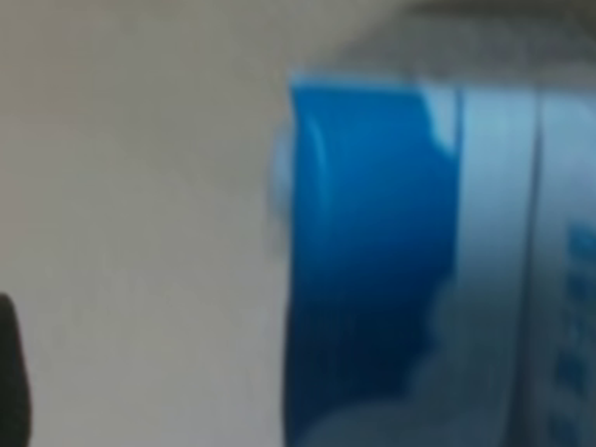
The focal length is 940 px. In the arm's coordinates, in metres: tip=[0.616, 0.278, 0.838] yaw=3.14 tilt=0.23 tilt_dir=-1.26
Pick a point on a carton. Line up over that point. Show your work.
Carton: pixel (453, 270)
Spot straight below the gripper: (394, 350)
Error right in the image ≈ 0.008 m
Error up in the image ≈ 0.014 m
Image right, in the arm's axes = (cos(yaw), sin(yaw)) = (cos(3.14), sin(3.14)) = (-1.000, 0.002)
Image up, in the arm's axes = (-sin(yaw), cos(yaw)) = (-0.002, -1.000)
Move = error right · image right + error up · image up = 0.008 · (-1.000, 0.002) + 0.014 · (-0.002, -1.000) = (-0.008, -0.014) m
Goal = tip + move = (0.616, 0.278) + (-0.008, -0.014) = (0.608, 0.264) m
Length of the move = √((-0.008)² + (-0.014)²) = 0.016 m
Lined up to begin with (within 0.02 m)? 0.016 < 0.02, so yes
